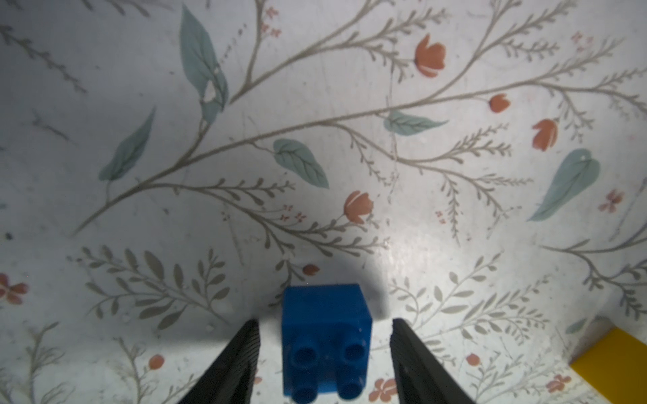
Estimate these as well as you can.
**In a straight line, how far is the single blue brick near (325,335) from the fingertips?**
0.7 in

